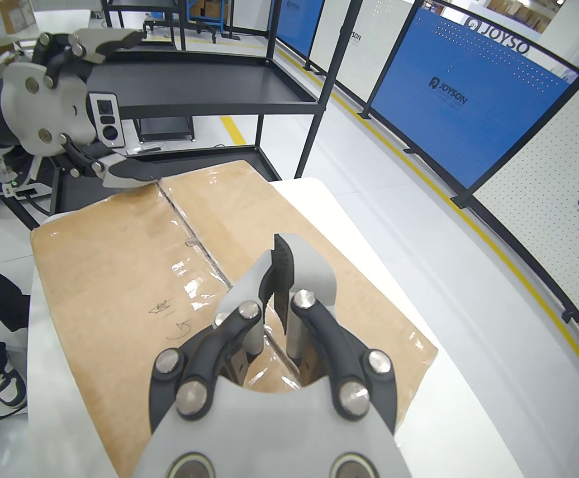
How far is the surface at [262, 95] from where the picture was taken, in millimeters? 551
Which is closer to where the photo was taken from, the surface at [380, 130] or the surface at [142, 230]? surface at [142, 230]
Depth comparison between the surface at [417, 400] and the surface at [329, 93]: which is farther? surface at [329, 93]
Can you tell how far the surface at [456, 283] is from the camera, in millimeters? 1300
